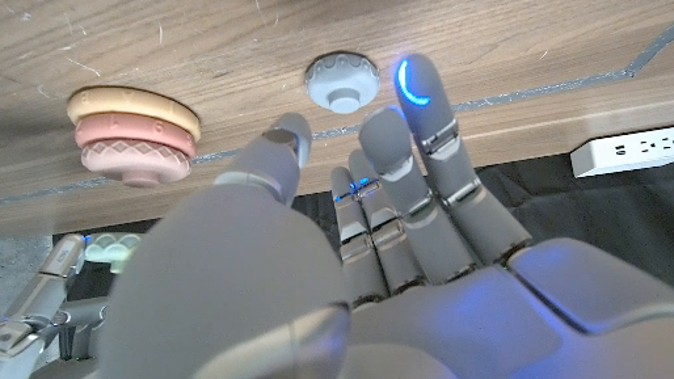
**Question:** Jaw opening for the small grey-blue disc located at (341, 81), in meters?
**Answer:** Close to 0.058 meters.

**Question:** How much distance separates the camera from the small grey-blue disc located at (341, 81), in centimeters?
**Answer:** Depth: 22.2 centimeters.

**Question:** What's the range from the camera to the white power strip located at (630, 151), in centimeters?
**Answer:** It's about 45.5 centimeters away.

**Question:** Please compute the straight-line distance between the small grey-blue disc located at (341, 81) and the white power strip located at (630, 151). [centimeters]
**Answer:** I get 48.5 centimeters.

